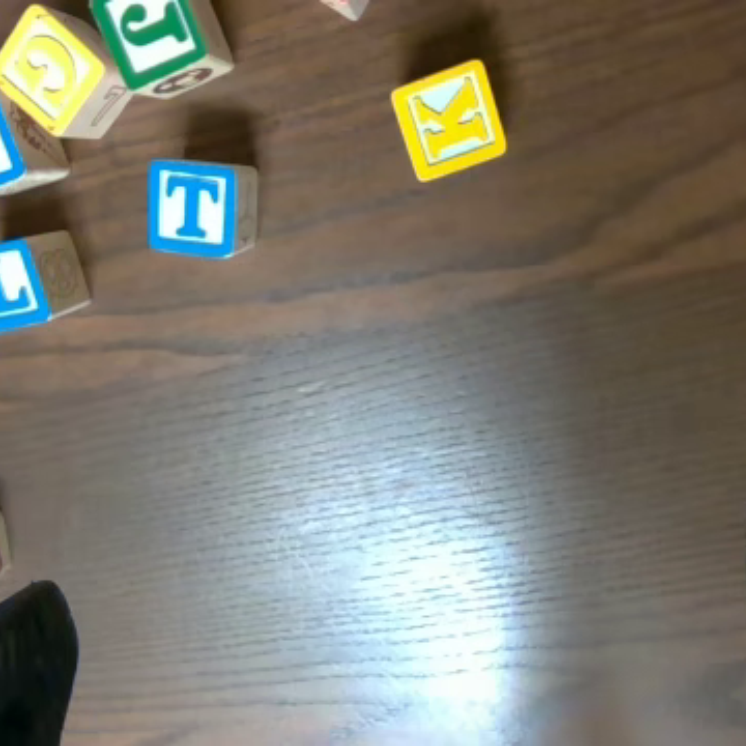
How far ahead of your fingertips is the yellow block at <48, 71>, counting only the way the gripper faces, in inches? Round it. 7 inches.
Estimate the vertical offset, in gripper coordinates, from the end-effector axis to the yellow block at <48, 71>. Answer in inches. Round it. Up by 3 inches.
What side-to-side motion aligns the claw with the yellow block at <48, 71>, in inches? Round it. Left by 4 inches.
